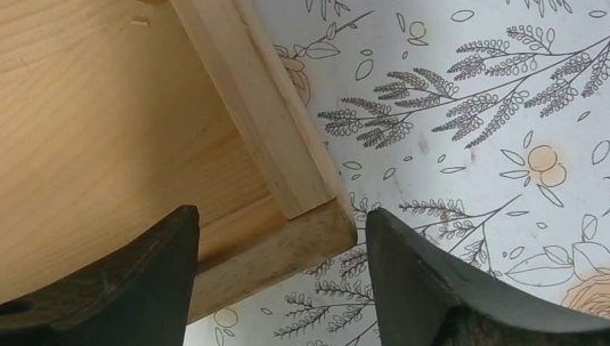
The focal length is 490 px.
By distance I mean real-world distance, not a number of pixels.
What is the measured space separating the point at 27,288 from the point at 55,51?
0.317 ft

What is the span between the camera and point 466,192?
0.19 metres

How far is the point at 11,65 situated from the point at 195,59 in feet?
0.23

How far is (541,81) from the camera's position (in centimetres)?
18.2

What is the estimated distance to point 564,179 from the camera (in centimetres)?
19.0

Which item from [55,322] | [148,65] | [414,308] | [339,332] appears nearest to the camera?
[55,322]

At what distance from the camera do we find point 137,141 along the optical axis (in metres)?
0.18

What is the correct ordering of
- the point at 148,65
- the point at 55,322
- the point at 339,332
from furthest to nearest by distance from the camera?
the point at 339,332 → the point at 148,65 → the point at 55,322

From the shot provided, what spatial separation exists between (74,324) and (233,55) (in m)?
0.08

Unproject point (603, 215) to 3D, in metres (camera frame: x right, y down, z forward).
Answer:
(0.114, 0.016, 0.193)

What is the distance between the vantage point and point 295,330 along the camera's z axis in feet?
0.67

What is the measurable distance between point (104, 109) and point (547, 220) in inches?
6.87

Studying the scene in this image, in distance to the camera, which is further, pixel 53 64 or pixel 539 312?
pixel 53 64

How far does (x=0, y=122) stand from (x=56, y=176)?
0.096 feet

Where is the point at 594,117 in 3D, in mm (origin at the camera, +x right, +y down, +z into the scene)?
(107, -21, 184)

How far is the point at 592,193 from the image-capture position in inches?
7.51

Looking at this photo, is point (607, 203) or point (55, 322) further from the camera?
point (607, 203)

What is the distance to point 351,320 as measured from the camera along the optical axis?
0.669ft

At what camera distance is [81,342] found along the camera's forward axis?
0.06m

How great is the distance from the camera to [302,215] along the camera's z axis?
13.9cm

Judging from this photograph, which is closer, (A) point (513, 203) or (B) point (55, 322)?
(B) point (55, 322)

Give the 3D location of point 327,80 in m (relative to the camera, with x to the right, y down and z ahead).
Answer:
(0.008, -0.034, 0.183)

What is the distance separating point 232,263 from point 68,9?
0.366ft
